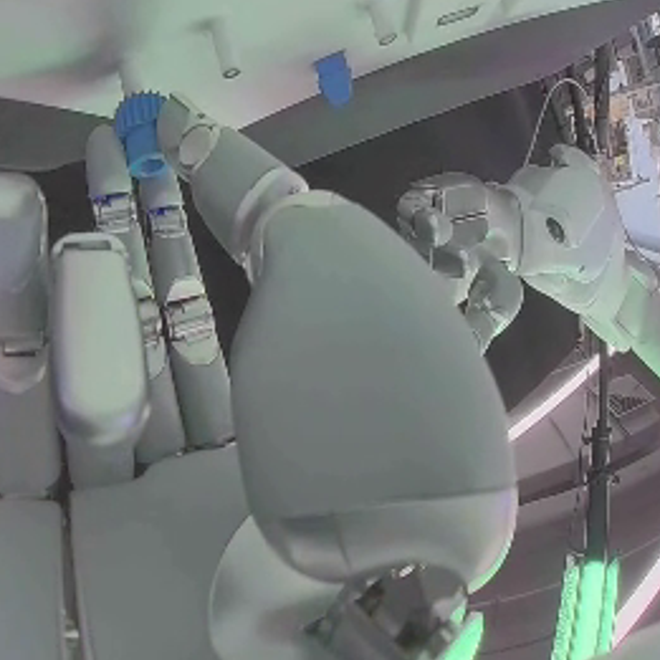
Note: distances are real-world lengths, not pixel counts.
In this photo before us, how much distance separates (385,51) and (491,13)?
0.238 ft

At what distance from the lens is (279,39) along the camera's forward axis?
0.434 ft

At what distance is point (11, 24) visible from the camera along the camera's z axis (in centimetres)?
4.7

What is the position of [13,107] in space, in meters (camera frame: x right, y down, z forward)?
(-0.129, -0.070, 0.085)

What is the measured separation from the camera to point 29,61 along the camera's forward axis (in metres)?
0.065

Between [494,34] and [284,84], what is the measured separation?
0.176 meters

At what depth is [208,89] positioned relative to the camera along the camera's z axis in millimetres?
155

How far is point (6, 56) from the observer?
0.056 meters

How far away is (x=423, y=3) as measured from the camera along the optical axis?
12.6cm

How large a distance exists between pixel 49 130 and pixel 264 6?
12.4cm

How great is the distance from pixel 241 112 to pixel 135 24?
14.3cm

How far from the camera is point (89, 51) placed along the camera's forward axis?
7.9cm

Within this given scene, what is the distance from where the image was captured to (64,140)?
0.450ft

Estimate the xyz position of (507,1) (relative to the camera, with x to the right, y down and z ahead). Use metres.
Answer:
(0.114, -0.141, 0.149)

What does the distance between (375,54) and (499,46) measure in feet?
0.511

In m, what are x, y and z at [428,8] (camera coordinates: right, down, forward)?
(0.055, -0.119, 0.133)

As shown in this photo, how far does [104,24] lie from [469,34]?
237 mm

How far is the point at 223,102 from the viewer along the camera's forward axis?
18.3 centimetres
